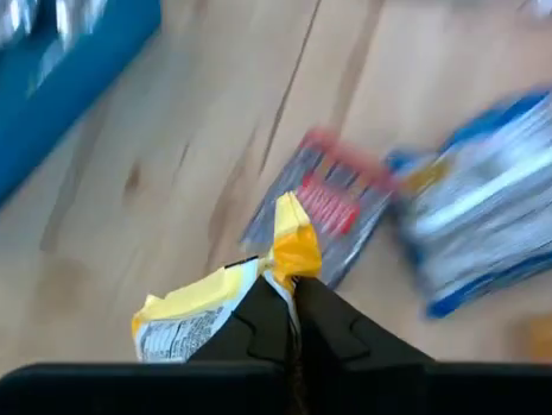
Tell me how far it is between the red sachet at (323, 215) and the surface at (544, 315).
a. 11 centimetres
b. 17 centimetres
b
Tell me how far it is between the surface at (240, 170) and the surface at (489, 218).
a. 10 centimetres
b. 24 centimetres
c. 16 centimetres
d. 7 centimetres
c
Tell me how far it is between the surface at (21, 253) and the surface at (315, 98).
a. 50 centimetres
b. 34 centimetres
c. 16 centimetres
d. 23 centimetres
d
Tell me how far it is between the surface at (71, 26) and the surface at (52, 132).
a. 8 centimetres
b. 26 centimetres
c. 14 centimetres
a
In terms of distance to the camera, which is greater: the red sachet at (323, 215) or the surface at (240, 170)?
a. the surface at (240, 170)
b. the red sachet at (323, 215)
a
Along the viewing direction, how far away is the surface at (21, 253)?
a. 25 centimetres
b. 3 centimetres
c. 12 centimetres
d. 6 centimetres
a
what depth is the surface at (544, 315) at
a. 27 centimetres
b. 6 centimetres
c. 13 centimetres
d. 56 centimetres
a
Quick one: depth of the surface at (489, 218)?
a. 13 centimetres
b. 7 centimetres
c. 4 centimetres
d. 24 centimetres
d
